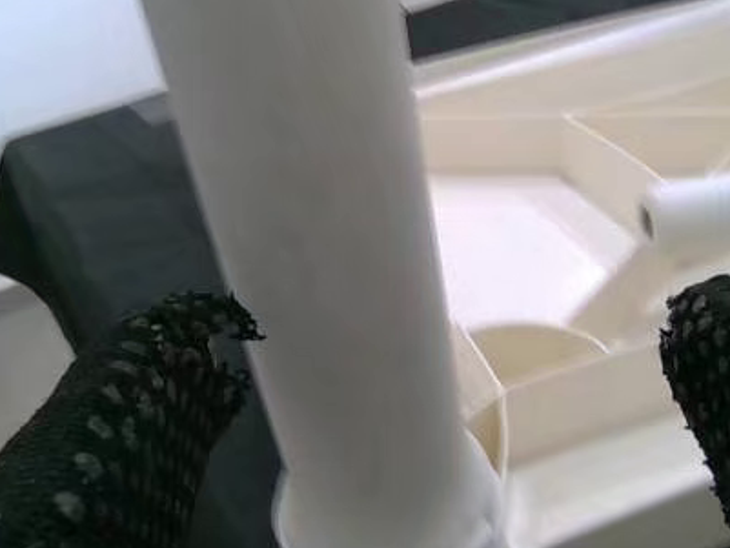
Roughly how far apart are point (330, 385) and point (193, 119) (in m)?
0.046

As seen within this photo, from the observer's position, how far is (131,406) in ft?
0.239

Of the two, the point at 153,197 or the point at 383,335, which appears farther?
the point at 153,197

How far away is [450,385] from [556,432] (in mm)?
76

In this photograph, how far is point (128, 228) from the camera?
14.74 inches

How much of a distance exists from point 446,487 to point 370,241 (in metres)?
0.054

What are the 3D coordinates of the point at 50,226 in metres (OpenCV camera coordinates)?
(-0.172, -0.026, 0.405)

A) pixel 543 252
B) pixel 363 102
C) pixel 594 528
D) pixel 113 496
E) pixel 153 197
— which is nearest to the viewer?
pixel 113 496

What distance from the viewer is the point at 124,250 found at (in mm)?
356

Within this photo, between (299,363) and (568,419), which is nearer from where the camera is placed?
(299,363)

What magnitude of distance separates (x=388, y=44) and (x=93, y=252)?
299 millimetres

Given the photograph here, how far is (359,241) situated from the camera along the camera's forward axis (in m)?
0.104

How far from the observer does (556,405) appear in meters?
0.188

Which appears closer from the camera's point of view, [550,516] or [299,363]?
[299,363]

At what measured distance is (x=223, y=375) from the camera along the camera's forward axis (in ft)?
0.314

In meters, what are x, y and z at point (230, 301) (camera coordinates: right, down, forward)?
(-0.019, 0.004, 0.107)

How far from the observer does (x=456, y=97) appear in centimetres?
36.3

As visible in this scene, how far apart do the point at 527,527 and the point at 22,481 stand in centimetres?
14.2

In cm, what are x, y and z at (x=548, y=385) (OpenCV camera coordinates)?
(4.7, 2.8, 18.6)

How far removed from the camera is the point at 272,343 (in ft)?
0.378

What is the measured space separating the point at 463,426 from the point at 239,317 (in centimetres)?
5.2

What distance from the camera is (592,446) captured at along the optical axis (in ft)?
0.639

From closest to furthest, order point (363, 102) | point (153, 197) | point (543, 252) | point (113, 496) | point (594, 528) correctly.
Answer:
1. point (113, 496)
2. point (363, 102)
3. point (594, 528)
4. point (543, 252)
5. point (153, 197)
